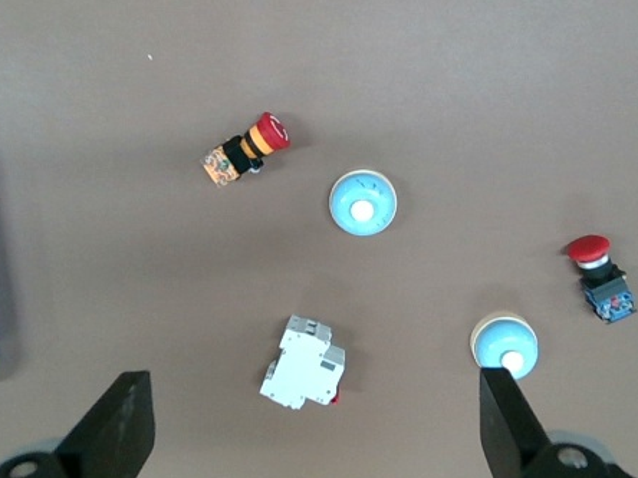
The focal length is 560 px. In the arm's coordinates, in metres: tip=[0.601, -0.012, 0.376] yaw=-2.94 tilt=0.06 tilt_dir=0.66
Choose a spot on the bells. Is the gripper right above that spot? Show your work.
Bells: pixel (362, 201)
Where the gripper would land: (355, 190)
Gap right in the image: about 0.006 m
Gap up in the image: about -0.009 m
Image right, in the arm's axes = (cos(yaw), sin(yaw)) = (cos(-2.94), sin(-2.94)) = (-0.980, -0.200)
Image up, in the arm's axes = (-sin(yaw), cos(yaw)) = (0.200, -0.980)
Move = gap right * image right + gap up * image up = 0.006 * (-0.980, -0.200) + (-0.009) * (0.200, -0.980) = (-0.008, 0.008) m
Goal = tip + move = (0.601, -0.012) + (-0.008, 0.008) = (0.593, -0.004) m
Length of the move = sqrt((-0.008)^2 + 0.008^2) = 0.011 m
Lined up (within 0.02 m)? 0.011 < 0.02, so yes
